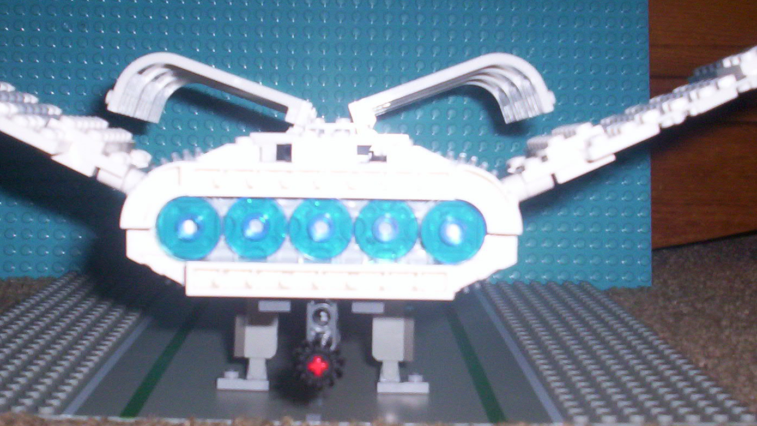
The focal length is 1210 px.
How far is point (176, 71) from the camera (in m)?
0.385
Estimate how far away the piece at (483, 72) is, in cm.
39.7
